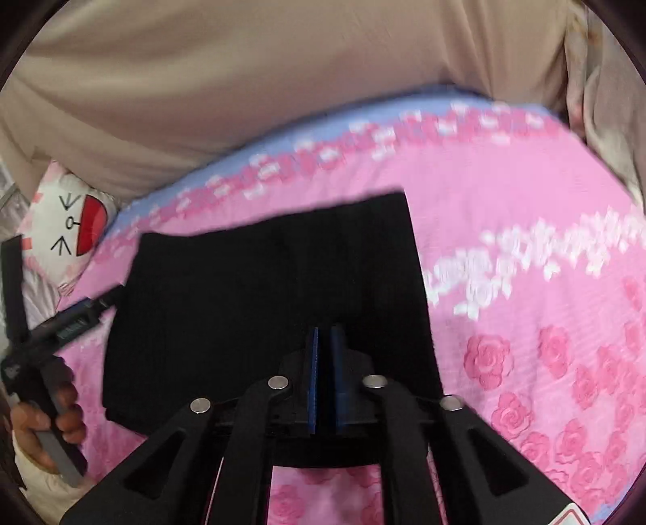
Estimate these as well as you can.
camera range to the point at column 480, row 176 (inches) = 8.7
the point at column 441, row 297 depth estimate (inches) = 6.4
more distant: the point at column 395, row 410 or the point at column 460, row 394 = point at column 460, row 394
3D dist the point at column 395, row 410 to the point at column 125, row 225 (inches) = 29.2
depth of the point at column 125, row 225 (inches) = 20.3
